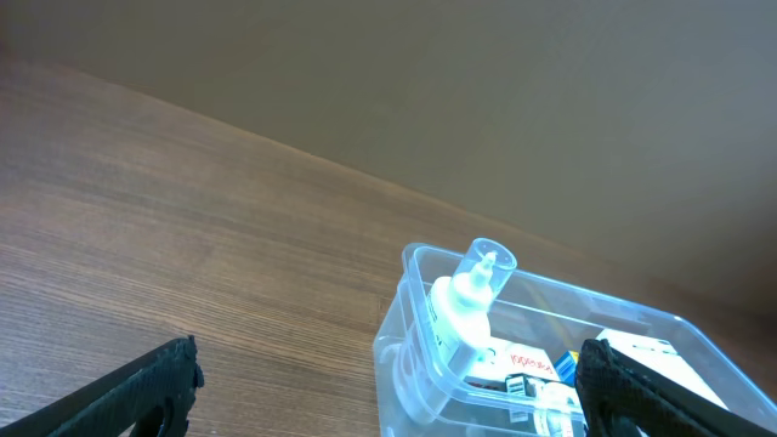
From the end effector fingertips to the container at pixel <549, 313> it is 0.317 metres.
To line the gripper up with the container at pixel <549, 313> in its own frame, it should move 0.150 metres right and 0.169 metres down.
